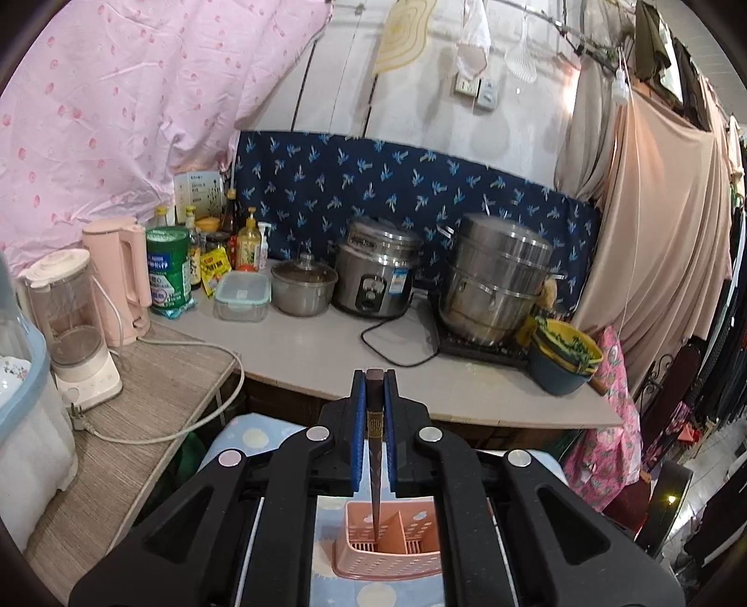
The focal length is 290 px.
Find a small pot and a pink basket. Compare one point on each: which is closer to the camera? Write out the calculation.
Small pot: pixel (302, 283), depth ≈ 71.3 cm
Pink basket: pixel (400, 542), depth ≈ 22.8 cm
Compare the depths: 22.8 < 71.3
Closer: pink basket
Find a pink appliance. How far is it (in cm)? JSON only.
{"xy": [130, 296], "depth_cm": 40.3}
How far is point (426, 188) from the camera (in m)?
0.914
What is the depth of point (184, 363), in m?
0.446
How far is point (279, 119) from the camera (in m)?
0.925
